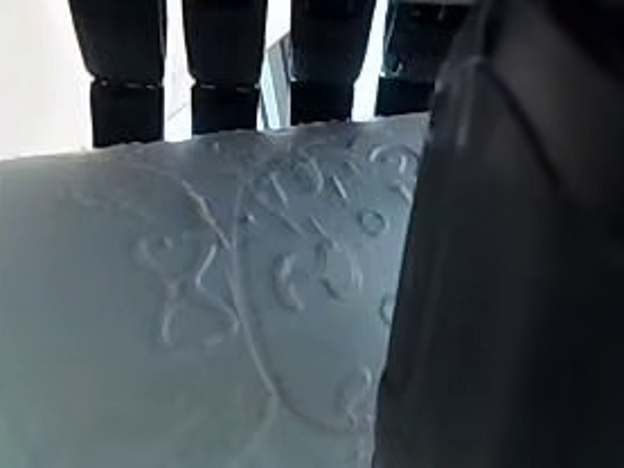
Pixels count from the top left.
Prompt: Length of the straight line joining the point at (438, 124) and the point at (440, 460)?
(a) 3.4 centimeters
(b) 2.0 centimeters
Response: a

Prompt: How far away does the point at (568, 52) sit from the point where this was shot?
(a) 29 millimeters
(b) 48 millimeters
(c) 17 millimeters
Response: b

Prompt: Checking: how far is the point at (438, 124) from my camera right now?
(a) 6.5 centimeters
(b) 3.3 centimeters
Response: a

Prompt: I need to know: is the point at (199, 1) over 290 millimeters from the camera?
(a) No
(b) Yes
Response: a

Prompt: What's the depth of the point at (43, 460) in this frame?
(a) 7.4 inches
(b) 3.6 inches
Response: b

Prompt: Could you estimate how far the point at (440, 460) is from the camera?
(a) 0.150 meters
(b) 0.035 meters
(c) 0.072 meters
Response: c

